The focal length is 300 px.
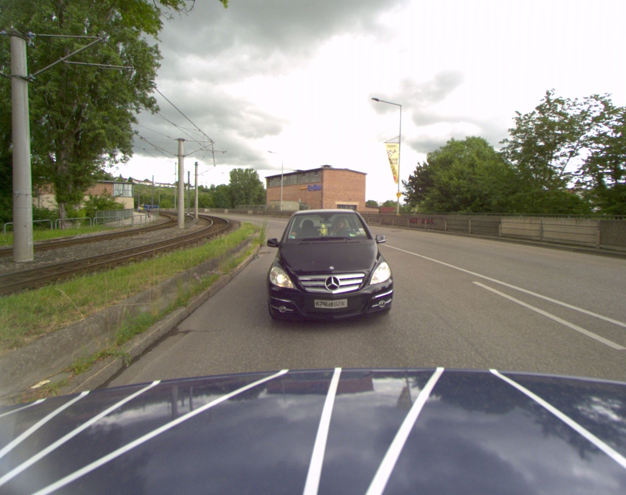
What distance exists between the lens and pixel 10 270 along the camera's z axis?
9334 mm

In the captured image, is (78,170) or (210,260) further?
(78,170)

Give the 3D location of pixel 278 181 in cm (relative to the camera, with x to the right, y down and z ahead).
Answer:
(-755, -1522, 6889)

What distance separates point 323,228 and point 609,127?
19.0m

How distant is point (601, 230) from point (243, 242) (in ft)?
42.3

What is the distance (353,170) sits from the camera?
57119mm

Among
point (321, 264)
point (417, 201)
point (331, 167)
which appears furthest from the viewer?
point (331, 167)

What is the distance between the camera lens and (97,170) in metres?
23.6

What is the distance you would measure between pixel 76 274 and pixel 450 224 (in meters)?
16.3

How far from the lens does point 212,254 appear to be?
955 cm

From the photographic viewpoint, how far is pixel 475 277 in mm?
6892

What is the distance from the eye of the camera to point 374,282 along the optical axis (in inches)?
157

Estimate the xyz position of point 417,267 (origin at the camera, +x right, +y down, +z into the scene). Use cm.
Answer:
(296, 55, 828)

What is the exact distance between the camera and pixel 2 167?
847 inches

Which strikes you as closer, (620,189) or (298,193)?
(620,189)

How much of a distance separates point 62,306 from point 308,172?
183 ft

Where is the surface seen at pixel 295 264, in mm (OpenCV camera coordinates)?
(-223, 229, 4442)

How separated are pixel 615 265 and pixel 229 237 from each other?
15057mm

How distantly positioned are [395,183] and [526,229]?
14.7 metres

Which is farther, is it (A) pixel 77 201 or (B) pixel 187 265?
(A) pixel 77 201

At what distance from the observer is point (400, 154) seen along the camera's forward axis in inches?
963

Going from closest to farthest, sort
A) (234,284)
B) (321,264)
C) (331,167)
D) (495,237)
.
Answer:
(321,264) → (234,284) → (495,237) → (331,167)

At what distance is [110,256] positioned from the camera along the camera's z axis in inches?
481
